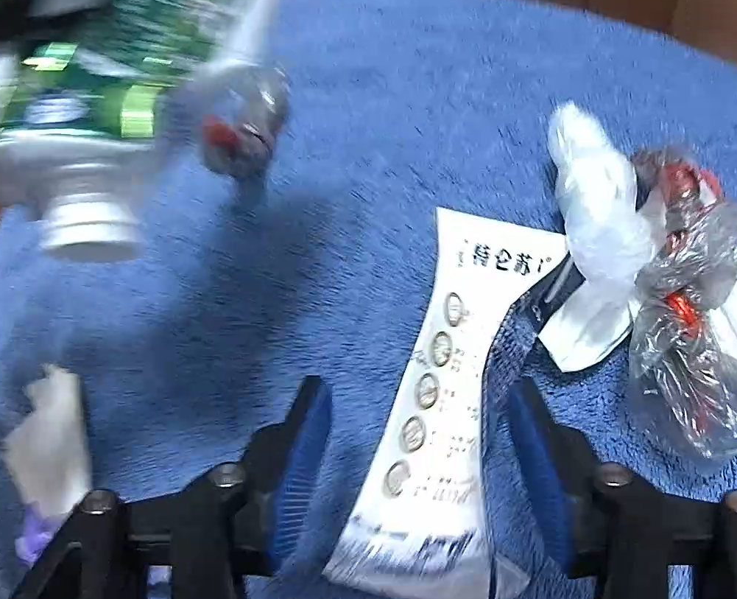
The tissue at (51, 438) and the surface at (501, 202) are 237 millimeters apart.
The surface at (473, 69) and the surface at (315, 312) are 170 millimeters apart.
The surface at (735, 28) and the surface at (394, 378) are 931 millimeters apart.
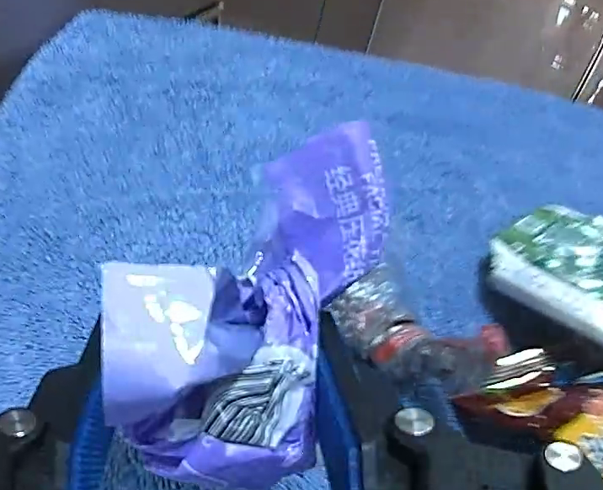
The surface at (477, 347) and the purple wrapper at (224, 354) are 107 millimeters apart.
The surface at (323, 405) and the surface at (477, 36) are 994 millimeters apart.
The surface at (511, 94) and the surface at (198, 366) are 372 millimeters apart.
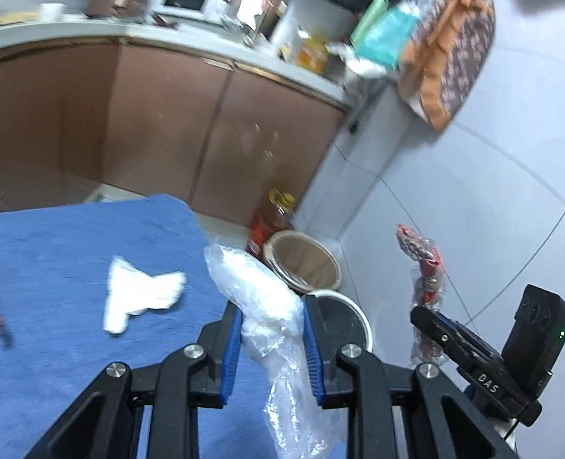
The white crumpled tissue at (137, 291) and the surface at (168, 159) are 786 millimeters apart.
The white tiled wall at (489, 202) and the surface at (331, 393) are 567 millimeters apart.
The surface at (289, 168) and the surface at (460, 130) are 663 millimeters apart.
